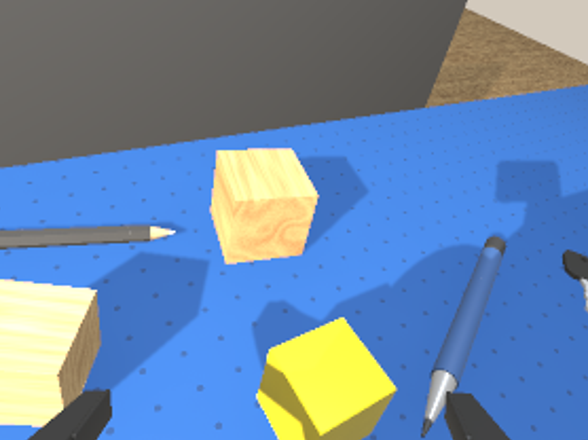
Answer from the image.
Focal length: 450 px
> checking depth order, the marker at (462, 331) or the surface at (415, 7) nearer the camera?
The marker at (462, 331)
> Depth to the pencil at (13, 240), please. I need it in cm. Round it.
20 cm
> The cube at (22, 354) — depth? I need it in cm. Round it.
14 cm
> Which is further off, the surface at (244, 375) or the block at (322, 394)?
The surface at (244, 375)
